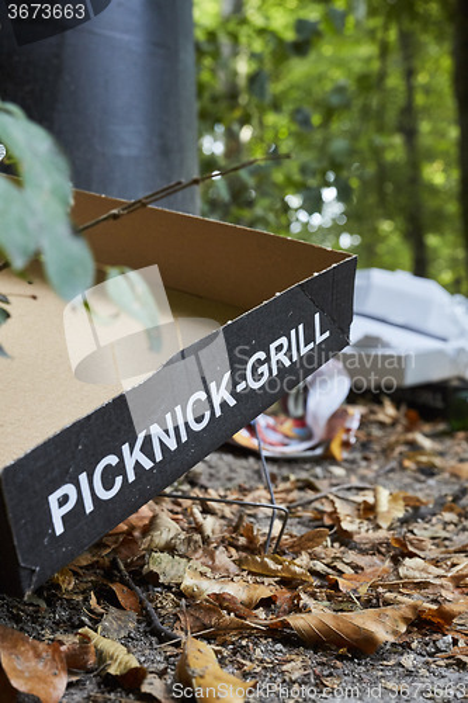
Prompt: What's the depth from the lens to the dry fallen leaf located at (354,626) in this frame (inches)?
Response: Maybe 25 inches.

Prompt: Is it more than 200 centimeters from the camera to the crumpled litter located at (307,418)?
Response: No

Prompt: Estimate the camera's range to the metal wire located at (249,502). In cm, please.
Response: Somewhere near 76 centimeters.

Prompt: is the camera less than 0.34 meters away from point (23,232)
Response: No

